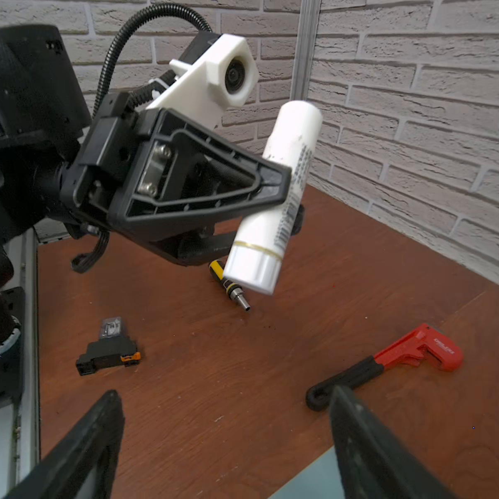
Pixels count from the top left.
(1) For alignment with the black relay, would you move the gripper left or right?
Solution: In this image, the black relay sits on the gripper's left.
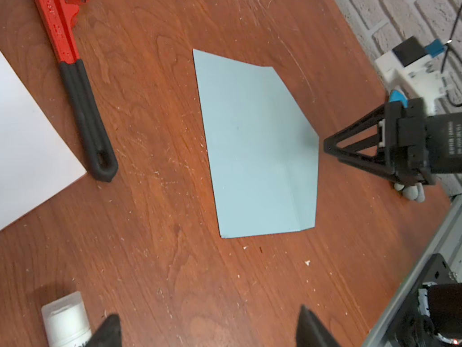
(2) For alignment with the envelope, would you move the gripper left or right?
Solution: In this image, the envelope sits on the gripper's right.
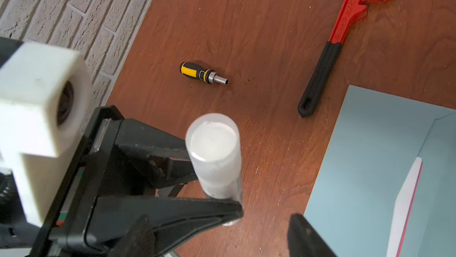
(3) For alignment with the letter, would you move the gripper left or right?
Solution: In this image, the letter sits on the gripper's right.
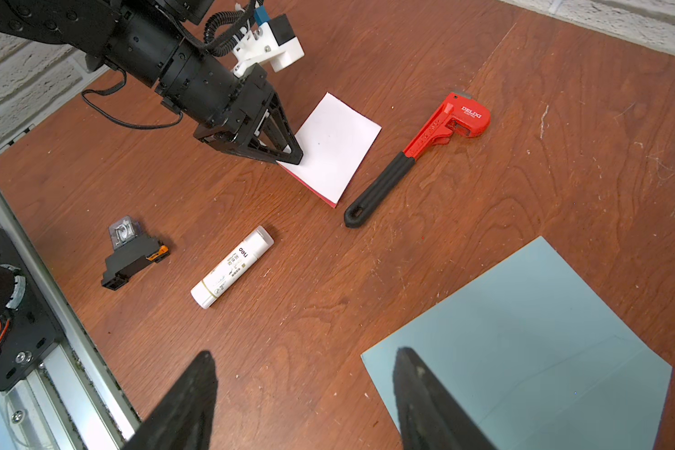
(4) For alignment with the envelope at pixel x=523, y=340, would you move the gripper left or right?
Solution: In this image, the envelope at pixel x=523, y=340 sits on the gripper's right.
